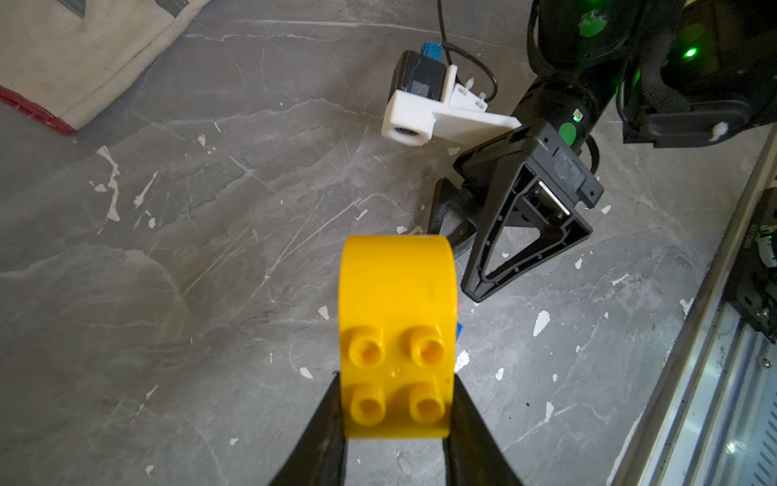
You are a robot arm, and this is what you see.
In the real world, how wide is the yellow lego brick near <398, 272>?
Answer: 0.032 m
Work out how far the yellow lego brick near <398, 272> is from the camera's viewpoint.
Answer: 0.076 m
